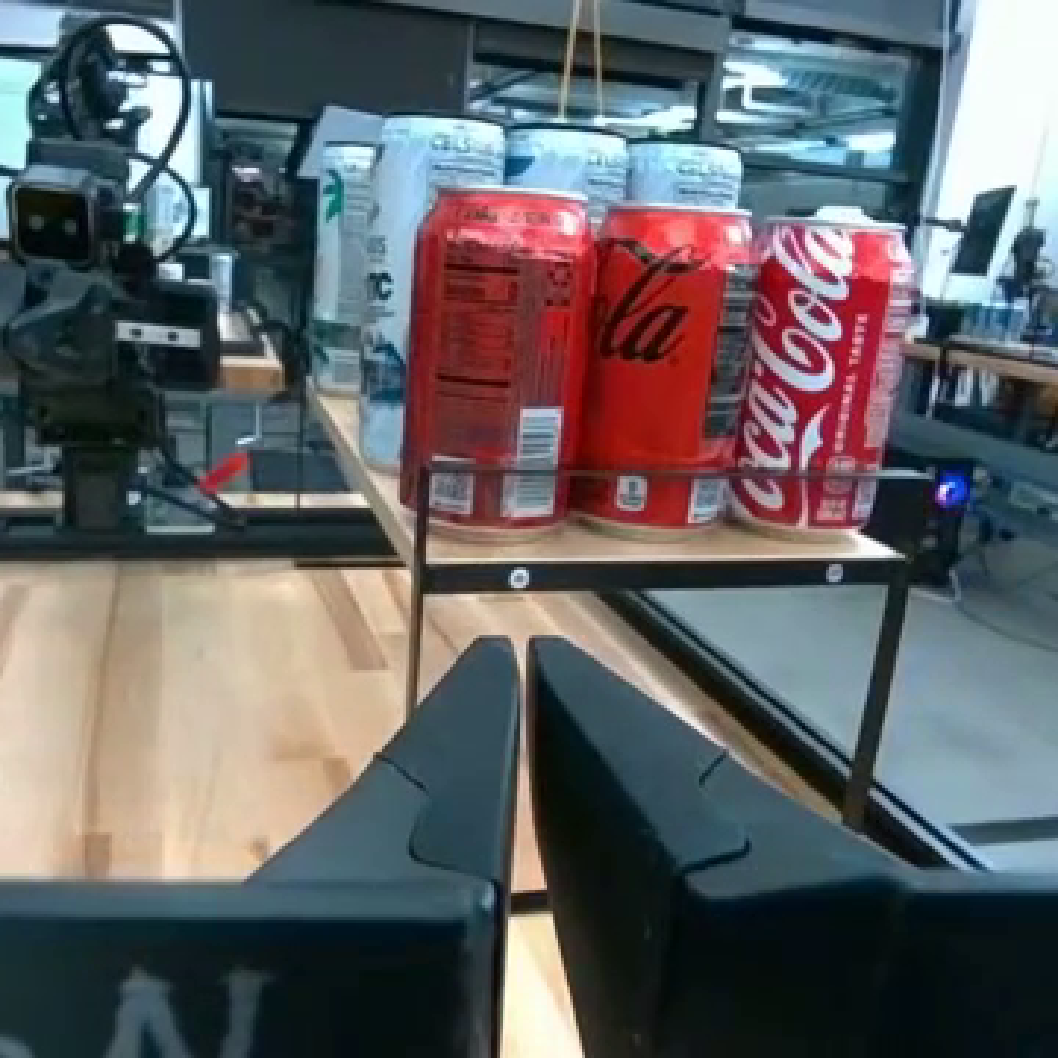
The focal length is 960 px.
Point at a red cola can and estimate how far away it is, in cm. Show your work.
Pixel: (836, 307)
Edge pixels: (805, 534), (844, 210)
Span in the image = sqrt((844 - 805)^2 + (534 - 210)^2) = 326 px
Physical span ≈ 12.9 cm
Distance from the camera = focal length * physical span / span in the image = 960 * 12.9 / 326 = 38.0 cm
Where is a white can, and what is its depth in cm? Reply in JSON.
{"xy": [683, 174], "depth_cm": 43.4}
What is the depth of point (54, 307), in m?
0.515
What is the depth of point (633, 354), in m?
0.357
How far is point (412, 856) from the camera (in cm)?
6.0
